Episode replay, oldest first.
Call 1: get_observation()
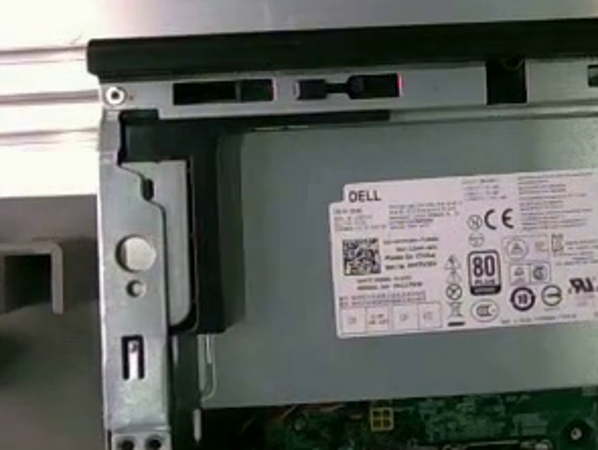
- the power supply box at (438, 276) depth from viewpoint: 222 mm
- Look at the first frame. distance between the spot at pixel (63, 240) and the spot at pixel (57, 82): 77 mm
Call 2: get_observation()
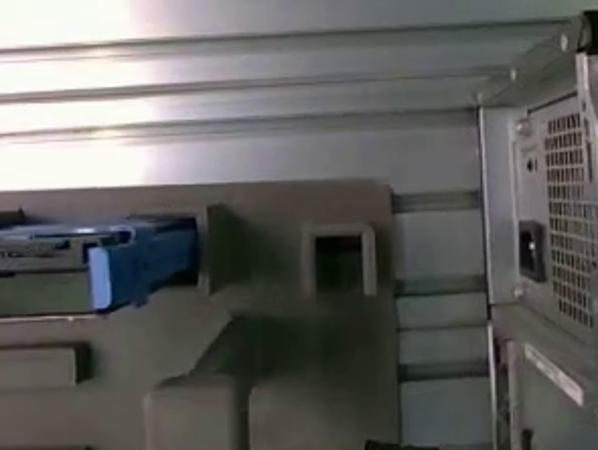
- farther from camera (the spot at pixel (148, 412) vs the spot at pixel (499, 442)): the spot at pixel (499, 442)
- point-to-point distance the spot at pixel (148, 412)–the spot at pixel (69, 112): 190 mm
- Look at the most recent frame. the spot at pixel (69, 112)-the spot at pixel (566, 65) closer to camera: the spot at pixel (566, 65)
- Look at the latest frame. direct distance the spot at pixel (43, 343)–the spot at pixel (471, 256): 202 mm
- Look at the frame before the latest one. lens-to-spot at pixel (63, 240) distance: 367 mm
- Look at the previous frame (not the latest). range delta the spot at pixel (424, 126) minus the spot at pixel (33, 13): -164 mm
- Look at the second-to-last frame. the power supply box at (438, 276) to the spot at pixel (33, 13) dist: 259 mm
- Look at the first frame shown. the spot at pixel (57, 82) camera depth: 385 mm
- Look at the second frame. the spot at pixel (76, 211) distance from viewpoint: 382 mm
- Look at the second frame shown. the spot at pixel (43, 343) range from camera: 380 mm
